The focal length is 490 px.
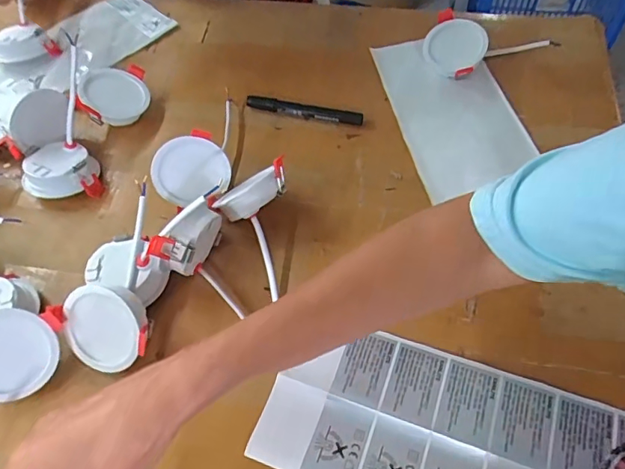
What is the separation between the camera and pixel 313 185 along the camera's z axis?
50.8 cm

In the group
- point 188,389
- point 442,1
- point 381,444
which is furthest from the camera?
point 442,1

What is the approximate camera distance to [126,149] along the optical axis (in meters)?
0.562

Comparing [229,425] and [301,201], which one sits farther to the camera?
[301,201]

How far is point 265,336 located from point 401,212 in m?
0.247

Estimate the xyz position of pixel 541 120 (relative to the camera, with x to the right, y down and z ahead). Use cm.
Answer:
(25.4, -12.6, 53.0)

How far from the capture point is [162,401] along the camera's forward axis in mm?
260

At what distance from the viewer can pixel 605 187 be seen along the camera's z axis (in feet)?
0.821

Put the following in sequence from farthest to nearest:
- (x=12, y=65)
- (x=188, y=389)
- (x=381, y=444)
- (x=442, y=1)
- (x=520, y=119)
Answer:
(x=442, y=1) → (x=12, y=65) → (x=520, y=119) → (x=381, y=444) → (x=188, y=389)

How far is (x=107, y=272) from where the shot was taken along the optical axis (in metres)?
0.436

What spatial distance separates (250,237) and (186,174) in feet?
0.287

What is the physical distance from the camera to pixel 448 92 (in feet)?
1.826

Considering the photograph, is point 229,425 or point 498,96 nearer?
point 229,425

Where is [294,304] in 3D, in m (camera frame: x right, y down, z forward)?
(-0.011, 0.042, 0.296)

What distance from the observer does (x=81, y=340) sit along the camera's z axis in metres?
0.414

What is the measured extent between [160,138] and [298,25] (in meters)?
0.241

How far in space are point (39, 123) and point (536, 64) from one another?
0.573 metres

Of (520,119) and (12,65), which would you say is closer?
(520,119)

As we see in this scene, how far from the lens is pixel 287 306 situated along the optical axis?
0.294 m

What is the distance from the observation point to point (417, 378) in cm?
39.8

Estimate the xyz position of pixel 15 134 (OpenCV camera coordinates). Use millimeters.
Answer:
(-305, -104, 515)

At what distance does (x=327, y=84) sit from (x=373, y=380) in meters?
0.350

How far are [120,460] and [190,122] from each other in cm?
40.8
